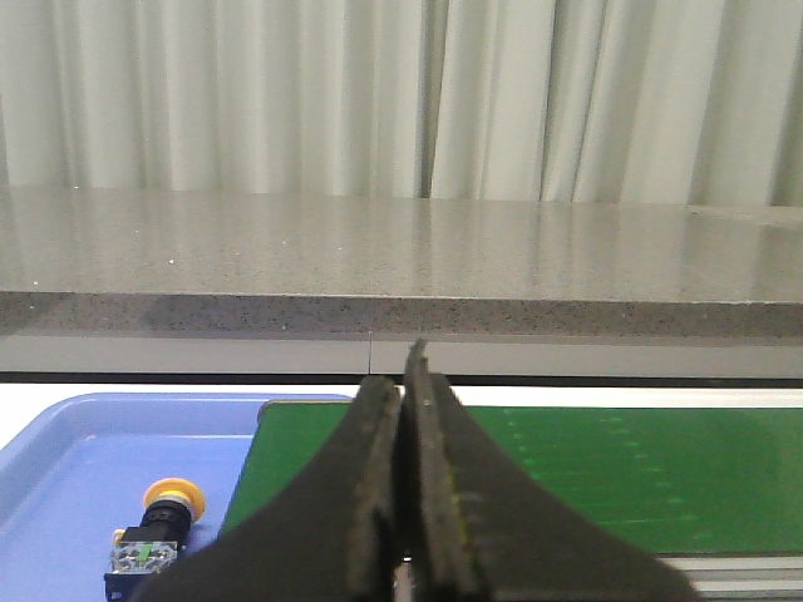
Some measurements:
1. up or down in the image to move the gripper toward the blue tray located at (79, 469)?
down
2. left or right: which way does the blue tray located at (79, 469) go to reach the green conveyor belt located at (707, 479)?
right
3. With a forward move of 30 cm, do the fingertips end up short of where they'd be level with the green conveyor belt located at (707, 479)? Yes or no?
No
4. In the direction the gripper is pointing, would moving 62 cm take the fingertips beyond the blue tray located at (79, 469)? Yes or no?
Yes
